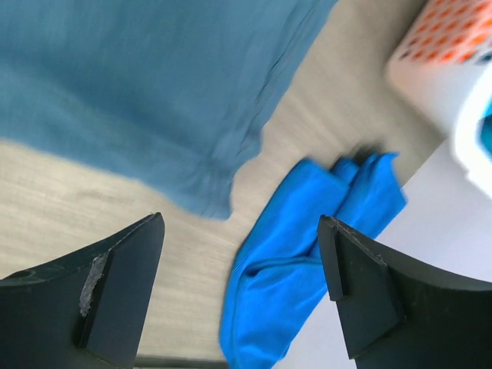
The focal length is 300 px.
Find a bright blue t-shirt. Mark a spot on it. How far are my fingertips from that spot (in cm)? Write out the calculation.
Where the fingertips would meet: pixel (241, 220), depth: about 14.9 cm
Bright blue t-shirt: pixel (307, 261), depth: about 31.2 cm
Forward = object depth - fingertip depth = 31.2 - 14.9 = 16.3 cm
Right of the fingertips: about 6.6 cm
Down from the fingertips: about 6.3 cm
Total distance = sqrt(forward^2 + right^2 + down^2) = sqrt(16.3^2 + 6.6^2 + 6.3^2) = 18.7 cm
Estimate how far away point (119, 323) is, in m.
0.098
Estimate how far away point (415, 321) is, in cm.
6.7
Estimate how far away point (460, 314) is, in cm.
5.3
